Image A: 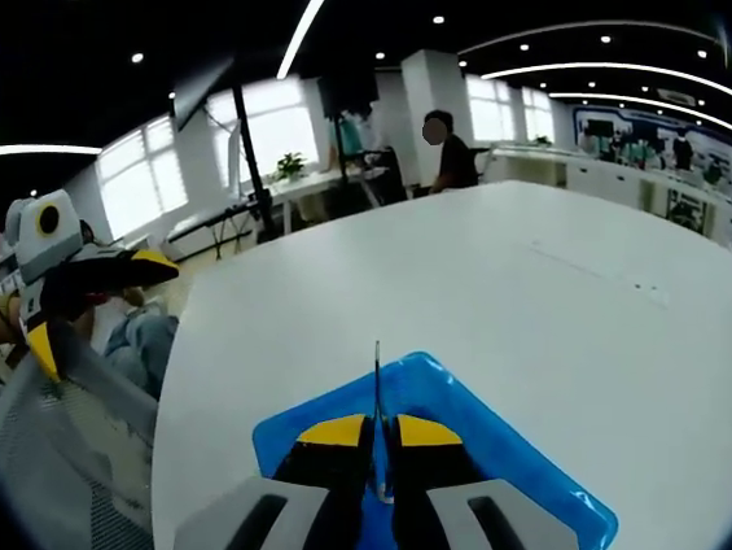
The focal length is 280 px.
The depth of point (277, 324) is 331 millimetres.
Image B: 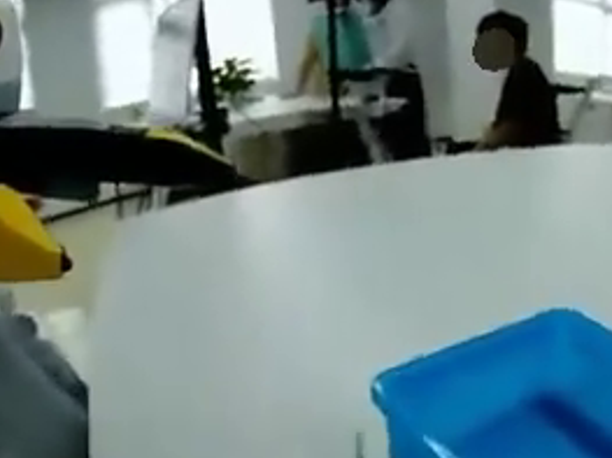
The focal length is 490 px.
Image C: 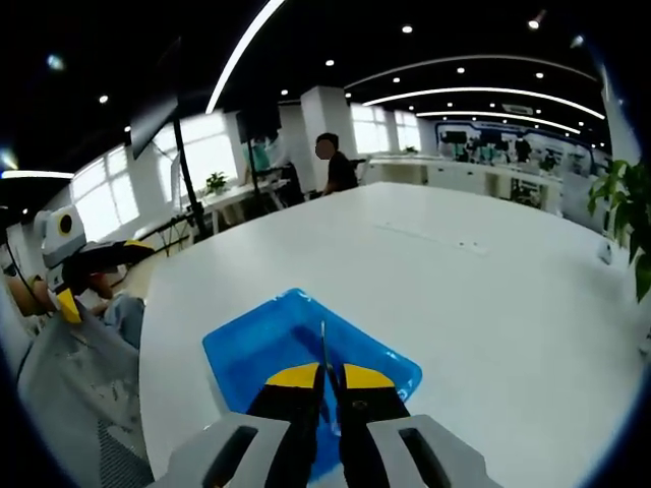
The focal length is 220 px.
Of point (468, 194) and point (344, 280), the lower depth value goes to point (344, 280).
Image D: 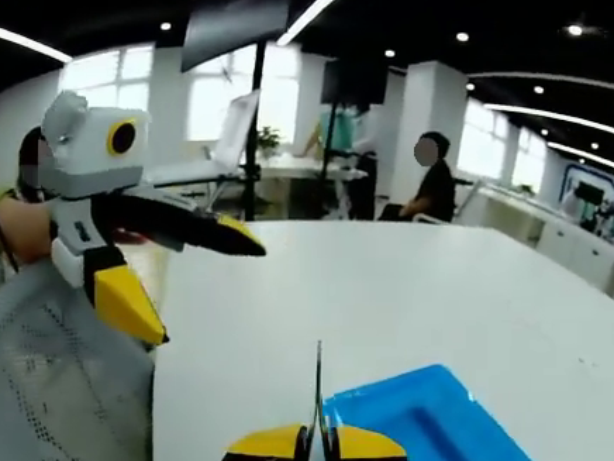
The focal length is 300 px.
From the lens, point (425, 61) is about 3583 millimetres away.
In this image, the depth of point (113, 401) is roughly 191 millimetres.
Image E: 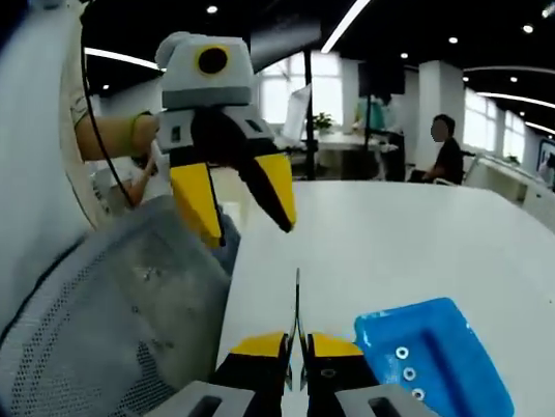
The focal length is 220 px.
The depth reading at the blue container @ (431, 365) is 142 millimetres.
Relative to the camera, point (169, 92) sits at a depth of 139 millimetres.
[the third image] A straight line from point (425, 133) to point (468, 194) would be 6462 millimetres long.
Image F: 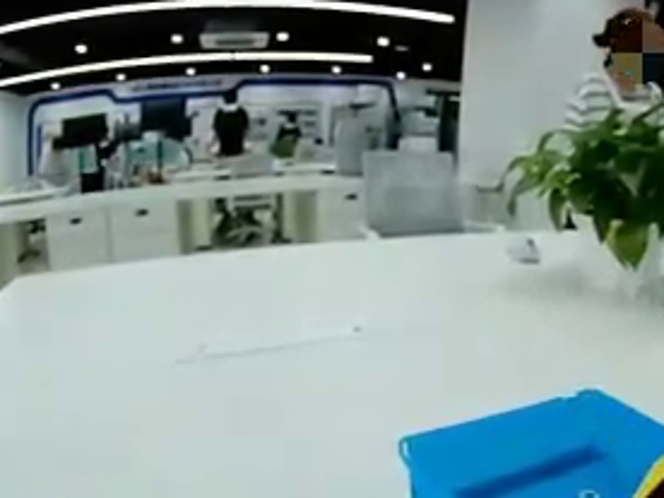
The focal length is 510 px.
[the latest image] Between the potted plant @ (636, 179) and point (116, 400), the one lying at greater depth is the potted plant @ (636, 179).
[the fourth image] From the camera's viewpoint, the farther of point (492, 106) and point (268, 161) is point (492, 106).
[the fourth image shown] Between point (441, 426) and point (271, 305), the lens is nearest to point (441, 426).
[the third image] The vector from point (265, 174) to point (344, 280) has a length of 1700 millimetres.
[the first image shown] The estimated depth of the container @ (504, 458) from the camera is 105 millimetres.
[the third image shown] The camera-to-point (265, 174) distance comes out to 1727 millimetres.
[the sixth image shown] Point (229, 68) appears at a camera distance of 5393 millimetres.
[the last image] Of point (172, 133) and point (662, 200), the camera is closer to point (662, 200).
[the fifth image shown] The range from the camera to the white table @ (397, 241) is 381 millimetres.
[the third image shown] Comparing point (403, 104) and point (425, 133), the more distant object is point (425, 133).
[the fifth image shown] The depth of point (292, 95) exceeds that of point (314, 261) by 625 millimetres.
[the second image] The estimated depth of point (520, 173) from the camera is 739 millimetres.
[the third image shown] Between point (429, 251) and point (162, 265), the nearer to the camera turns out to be point (429, 251).
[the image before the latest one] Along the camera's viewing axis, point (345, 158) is 2722 millimetres out.
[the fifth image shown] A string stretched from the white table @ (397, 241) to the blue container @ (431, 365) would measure 270 millimetres.
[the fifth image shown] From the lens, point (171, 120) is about 144 millimetres away.
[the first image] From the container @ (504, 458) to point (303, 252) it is 518 millimetres.
